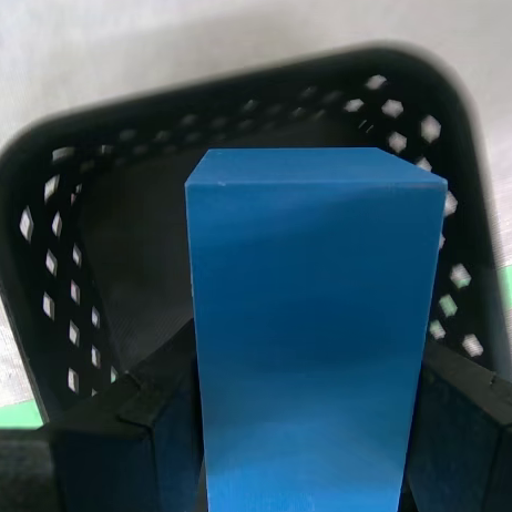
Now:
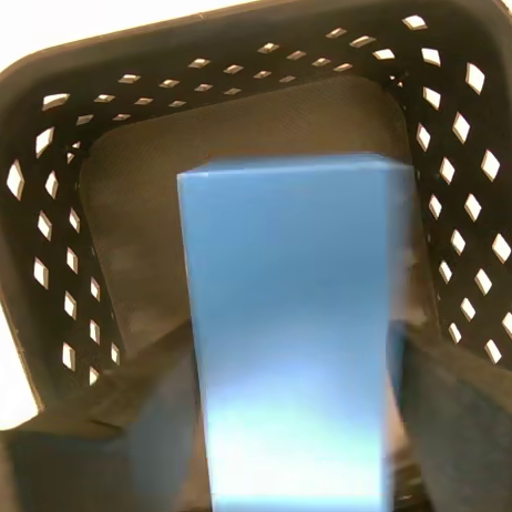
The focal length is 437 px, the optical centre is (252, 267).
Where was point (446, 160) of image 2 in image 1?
hidden
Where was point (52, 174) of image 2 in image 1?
[57, 215]
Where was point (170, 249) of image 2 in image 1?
[164, 280]
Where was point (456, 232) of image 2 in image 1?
hidden
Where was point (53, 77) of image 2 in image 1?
[63, 134]
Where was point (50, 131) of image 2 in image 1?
[56, 178]
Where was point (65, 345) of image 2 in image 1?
[70, 369]
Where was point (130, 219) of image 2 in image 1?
[127, 253]
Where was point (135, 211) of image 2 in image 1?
[132, 245]
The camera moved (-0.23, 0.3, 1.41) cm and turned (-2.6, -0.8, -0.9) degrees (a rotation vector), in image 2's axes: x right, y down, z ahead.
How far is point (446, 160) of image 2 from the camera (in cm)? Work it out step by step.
In image 1: hidden, so can't triangulate
Estimated depth ≈ 13.9 cm
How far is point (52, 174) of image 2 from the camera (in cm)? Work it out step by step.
In image 1: (57, 215)
Lens distortion: small
With the camera's turn undone = (57, 215) rotated by (2.6, 0.8, 0.9) degrees = (64, 192)
Parallax in y = 192 - 174 = 18 px
Pixels from centre = 192 - 267 = -75 px
Depth = (focal length · move down - pixels from centre · move ahead) / parallax = (437 · 0.3 - (-75) · 1.41) / 18 = (131.1 - (-105.75)) / 18 = 236.85 / 18 = 13.2 cm
